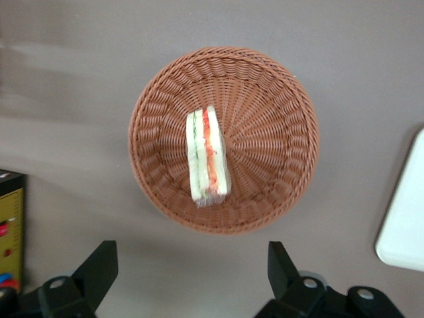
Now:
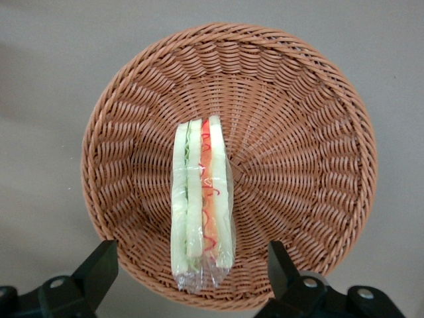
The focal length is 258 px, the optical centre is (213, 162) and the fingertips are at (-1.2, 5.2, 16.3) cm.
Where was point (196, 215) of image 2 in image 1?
[203, 167]
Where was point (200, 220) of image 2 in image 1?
[206, 169]
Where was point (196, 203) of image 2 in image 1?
[203, 159]
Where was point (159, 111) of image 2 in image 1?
[174, 106]
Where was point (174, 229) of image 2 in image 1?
[191, 175]
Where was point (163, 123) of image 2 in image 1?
[177, 114]
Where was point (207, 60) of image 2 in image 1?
[202, 70]
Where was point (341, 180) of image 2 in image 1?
[299, 140]
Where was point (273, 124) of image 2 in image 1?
[250, 107]
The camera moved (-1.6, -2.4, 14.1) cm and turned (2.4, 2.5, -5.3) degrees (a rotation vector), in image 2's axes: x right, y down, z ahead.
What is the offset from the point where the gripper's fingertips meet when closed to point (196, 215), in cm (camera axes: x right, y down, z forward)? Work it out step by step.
In image 1: (203, 167)
Lens distortion: small
Without the rotation = (203, 167) rotated by (-2.4, -2.5, 5.3) degrees = (191, 176)
Shift in y = 176 - 215 = -39 px
Pixels from centre = 176 - 162 = 14 px
Depth = (focal length × move down - pixels from centre × move ahead) / shift = (258 × (-2.4) - 14 × 14.1) / (-39) = (-619.2 - 197.4) / (-39) = -816.6 / (-39) = 20.9 cm
Right of the camera = (x - centre x) × depth / focal length = (196 - 213) × 20.9 / 258 = -1.4 cm
Down from the camera = (y - centre y) × depth / focal length = (215 - 162) × 20.9 / 258 = 4.3 cm
Offset = (right, down, depth) - fingertips = (-1.4, 4.3, 20.9) - (-1.2, 5.2, 16.3) = (-0.2, -0.9, 4.6) cm
Between the fingers? no
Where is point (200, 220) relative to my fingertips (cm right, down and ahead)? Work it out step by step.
In image 1: (206, 169)
Lens distortion: small
Without the rotation = (206, 169) rotated by (-2.4, -2.5, 5.3) degrees = (194, 179)
Shift in y = 179 - 220 = -41 px
Pixels from centre = 179 - 162 = 17 px
Depth = (focal length × move down - pixels from centre × move ahead) / shift = (258 × (-2.4) - 17 × 14.1) / (-41) = (-619.2 - 239.7) / (-41) = -858.9 / (-41) = 20.9 cm
Right of the camera = (x - centre x) × depth / focal length = (200 - 213) × 20.9 / 258 = -1.1 cm
Down from the camera = (y - centre y) × depth / focal length = (220 - 162) × 20.9 / 258 = 4.7 cm
Offset = (right, down, depth) - fingertips = (-1.1, 4.7, 20.9) - (-1.2, 5.2, 16.3) = (0.1, -0.5, 4.6) cm
Between the fingers? no
